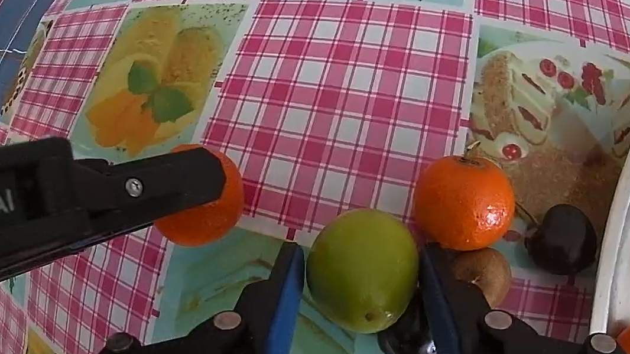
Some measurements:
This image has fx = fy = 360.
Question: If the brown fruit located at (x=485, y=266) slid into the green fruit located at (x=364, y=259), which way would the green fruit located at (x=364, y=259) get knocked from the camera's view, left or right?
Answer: Left.

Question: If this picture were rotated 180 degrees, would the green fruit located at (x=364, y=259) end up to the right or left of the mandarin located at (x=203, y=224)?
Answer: Left.

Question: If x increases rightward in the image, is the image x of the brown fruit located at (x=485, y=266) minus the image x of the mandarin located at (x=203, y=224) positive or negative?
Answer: Positive.

